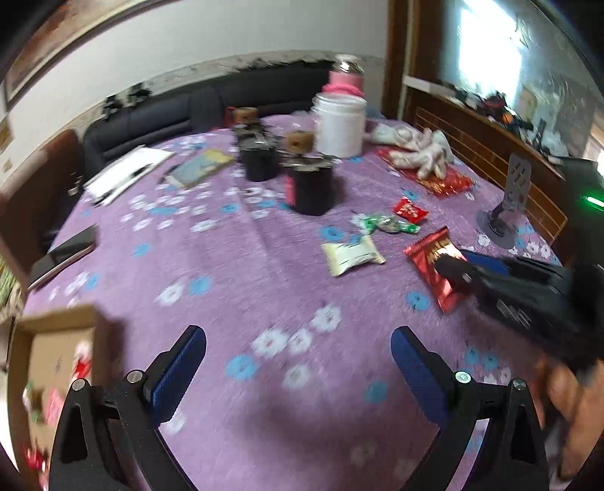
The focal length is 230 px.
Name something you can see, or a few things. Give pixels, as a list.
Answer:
- phone (64, 257)
- cardboard box (57, 340)

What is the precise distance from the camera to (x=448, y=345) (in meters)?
0.167

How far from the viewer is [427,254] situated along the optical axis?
0.196m

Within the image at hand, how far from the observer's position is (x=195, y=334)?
101mm

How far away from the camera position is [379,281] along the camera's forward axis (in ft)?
0.703

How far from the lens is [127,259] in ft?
0.763

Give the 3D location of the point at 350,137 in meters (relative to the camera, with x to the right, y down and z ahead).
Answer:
(0.087, -0.207, 0.346)

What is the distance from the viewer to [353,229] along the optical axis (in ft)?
0.843

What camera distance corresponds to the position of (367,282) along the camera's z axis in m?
0.214

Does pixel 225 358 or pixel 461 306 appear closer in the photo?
pixel 225 358

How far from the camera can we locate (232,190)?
0.314 m

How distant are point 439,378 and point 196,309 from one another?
19.4 centimetres

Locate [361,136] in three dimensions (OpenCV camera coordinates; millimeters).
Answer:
(110, -217, 357)

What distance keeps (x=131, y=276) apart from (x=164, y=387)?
21.1cm

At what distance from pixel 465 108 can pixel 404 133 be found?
768mm

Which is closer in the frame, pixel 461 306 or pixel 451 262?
pixel 451 262

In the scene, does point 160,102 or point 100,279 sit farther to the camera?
point 160,102

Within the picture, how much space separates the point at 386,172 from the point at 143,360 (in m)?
0.410
